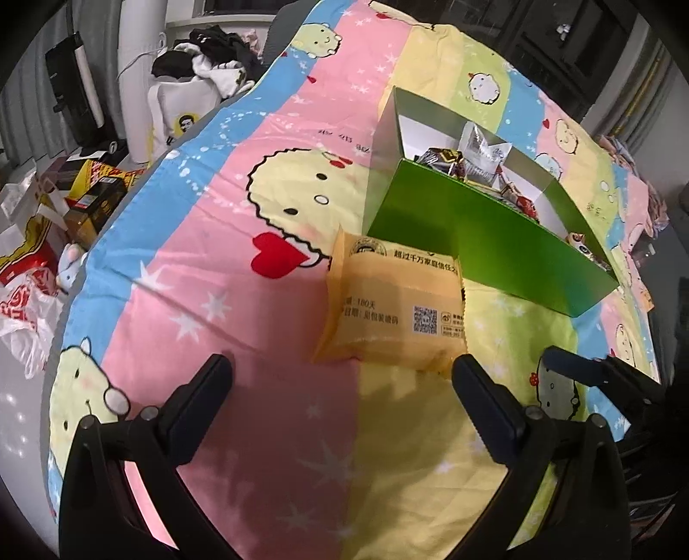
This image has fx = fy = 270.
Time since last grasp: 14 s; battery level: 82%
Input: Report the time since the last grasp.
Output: The time since the last grasp is 14 s.
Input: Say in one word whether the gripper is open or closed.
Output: Open
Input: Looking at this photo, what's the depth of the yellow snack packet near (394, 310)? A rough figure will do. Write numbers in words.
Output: thirteen centimetres
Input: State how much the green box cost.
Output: I can't tell the green box's price from the photo.
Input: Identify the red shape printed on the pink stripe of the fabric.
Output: It is a heart.
